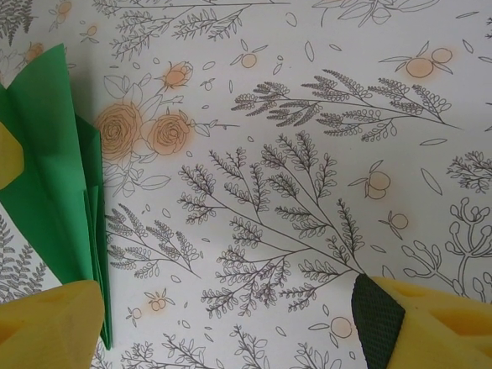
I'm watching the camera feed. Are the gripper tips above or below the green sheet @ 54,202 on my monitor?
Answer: Below.
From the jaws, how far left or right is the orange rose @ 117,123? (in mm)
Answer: Left by 72 mm.
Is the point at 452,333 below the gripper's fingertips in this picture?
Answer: Yes.
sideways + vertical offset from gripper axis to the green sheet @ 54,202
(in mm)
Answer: Left by 113 mm, down by 39 mm.
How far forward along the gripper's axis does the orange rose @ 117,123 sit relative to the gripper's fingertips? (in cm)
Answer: 14.2 cm.
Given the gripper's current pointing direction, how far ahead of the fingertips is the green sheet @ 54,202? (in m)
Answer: 0.116 m.
